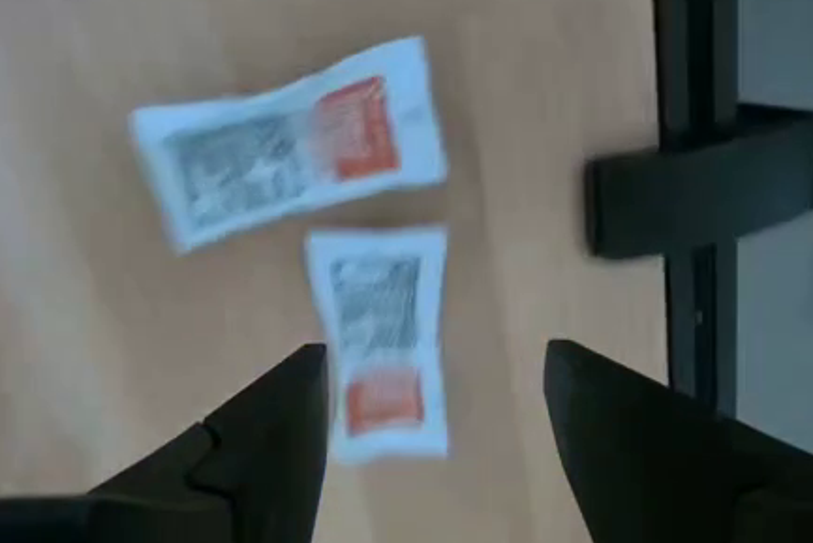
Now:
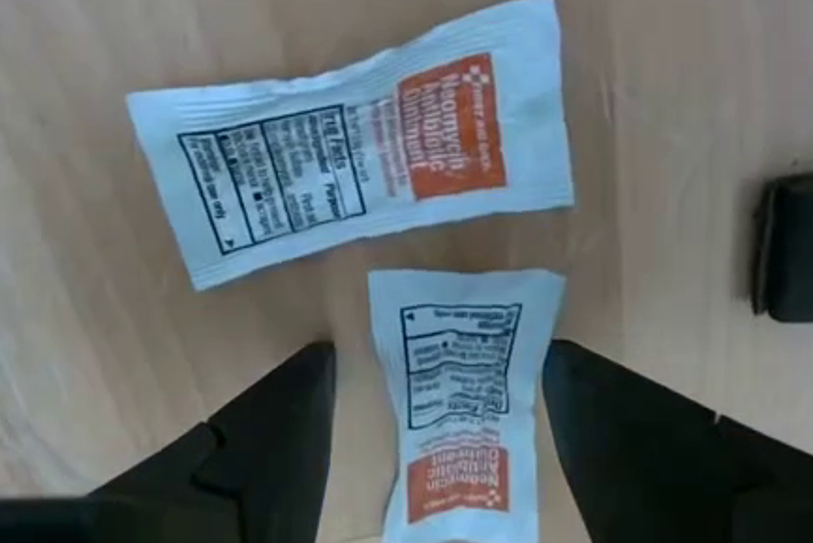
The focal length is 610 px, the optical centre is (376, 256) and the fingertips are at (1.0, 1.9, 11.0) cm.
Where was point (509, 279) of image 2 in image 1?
[409, 238]
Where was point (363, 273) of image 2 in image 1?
[303, 237]
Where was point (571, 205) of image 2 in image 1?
[446, 182]
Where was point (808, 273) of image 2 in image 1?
[626, 224]
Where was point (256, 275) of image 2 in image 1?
[225, 241]
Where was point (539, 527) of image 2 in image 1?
[449, 436]
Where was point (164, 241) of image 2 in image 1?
[157, 217]
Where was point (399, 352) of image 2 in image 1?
[333, 297]
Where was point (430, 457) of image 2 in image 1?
[362, 382]
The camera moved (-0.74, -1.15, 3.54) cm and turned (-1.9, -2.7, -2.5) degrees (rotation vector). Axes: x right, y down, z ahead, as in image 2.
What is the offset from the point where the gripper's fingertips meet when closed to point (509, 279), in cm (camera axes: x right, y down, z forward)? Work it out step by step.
Same point in image 1: (409, 238)
Lens distortion: small
With the camera's turn undone = (409, 238) rotated by (1.9, 2.7, 2.5) degrees = (439, 220)
Shift in x = 439 − 509 = -70 px
Pixels from centre = 439 − 376 = 63 px
Depth = (focal length × move right − pixels from centre × move ahead) / shift = (610 × (-0.74) − 63 × 3.54) / (-70) = (-451.4 − 223.02) / (-70) = -674.42 / (-70) = 9.6 cm
Right of the camera = (x − centre x) × depth / focal length = (509 − 376) × 9.6 / 610 = 2.1 cm
Down from the camera = (y − centre y) × depth / focal length = (279 − 256) × 9.6 / 610 = 0.4 cm
From the fingertips = (right, down, depth) − fingertips = (2.1, 0.4, 9.6) − (1.0, 1.9, 11.0) = (1.1, -1.5, -1.4) cm
Would closing now pinch that exact spot? no
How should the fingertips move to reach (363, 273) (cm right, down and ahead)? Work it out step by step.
Same point in image 1: (303, 237)
Lens distortion: small
With the camera's turn undone = (303, 237) rotated by (1.9, 2.7, 2.5) degrees = (333, 214)
Shift in y = 214 − 273 = -59 px
Pixels from centre = 214 − 256 = -42 px
Depth = (focal length × move down − pixels from centre × move ahead) / shift = (610 × (-1.15) − (-42) × 3.54) / (-59) = (-701.5 − (-148.68)) / (-59) = -552.82 / (-59) = 9.4 cm
Right of the camera = (x − centre x) × depth / focal length = (363 − 376) × 9.4 / 610 = -0.2 cm
Down from the camera = (y − centre y) × depth / focal length = (273 − 256) × 9.4 / 610 = 0.3 cm
From the fingertips = (right, down, depth) − fingertips = (-0.2, 0.3, 9.4) − (1.0, 1.9, 11.0) = (-1.2, -1.6, -1.6) cm
Would closing now pinch that exact spot? no
